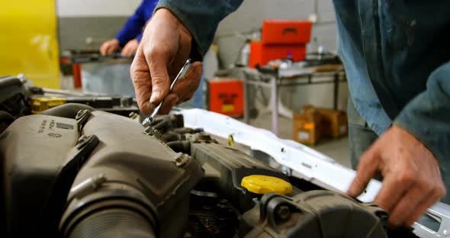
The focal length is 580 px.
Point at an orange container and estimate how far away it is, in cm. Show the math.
Location: (274, 53)
Edge pixels: (250, 54), (305, 50)
Apparent size = sqrt((305 - 250)^2 + (54 - 50)^2) = 55 px
Actual size: about 41.4 cm
Depth = focal length * actual size / apparent size = 580 * 41.4 / 55 = 436.6 cm
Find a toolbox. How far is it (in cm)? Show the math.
Location: (281, 41)
Edge pixels: (250, 55), (312, 26)
Apparent size = sqrt((312 - 250)^2 + (55 - 26)^2) = 68 px
Actual size: about 50.7 cm
Depth = focal length * actual size / apparent size = 580 * 50.7 / 68 = 432.4 cm
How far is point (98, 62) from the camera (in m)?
3.938
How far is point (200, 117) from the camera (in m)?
2.319
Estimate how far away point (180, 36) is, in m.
1.893
